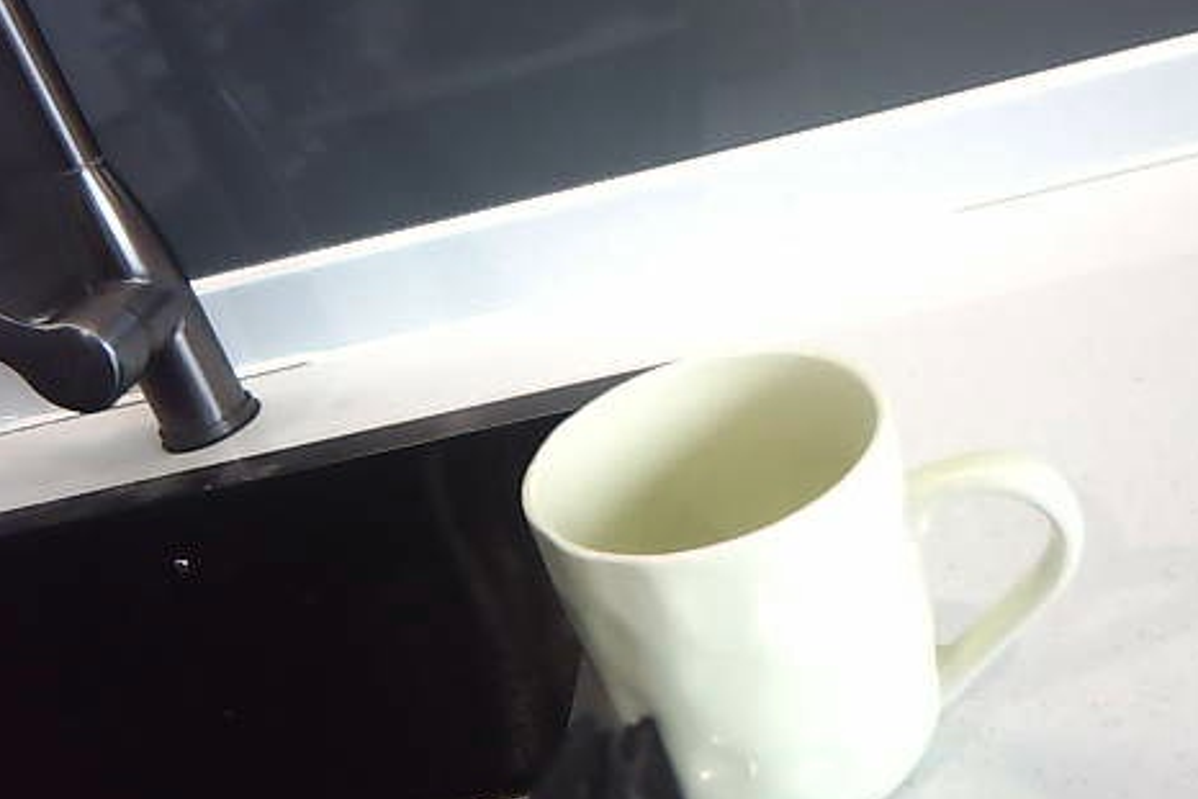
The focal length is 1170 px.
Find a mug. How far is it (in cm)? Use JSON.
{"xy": [721, 509], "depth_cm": 31.5}
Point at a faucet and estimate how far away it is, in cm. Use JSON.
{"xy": [137, 330], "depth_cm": 52.4}
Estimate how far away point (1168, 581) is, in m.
0.33
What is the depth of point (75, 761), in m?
0.45
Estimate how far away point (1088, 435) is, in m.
0.40
